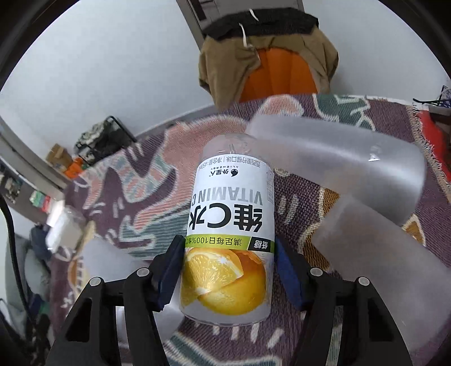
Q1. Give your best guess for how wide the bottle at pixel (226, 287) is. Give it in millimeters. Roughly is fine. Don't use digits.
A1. fifty-four millimetres

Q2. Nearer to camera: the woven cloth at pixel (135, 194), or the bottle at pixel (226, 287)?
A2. the bottle

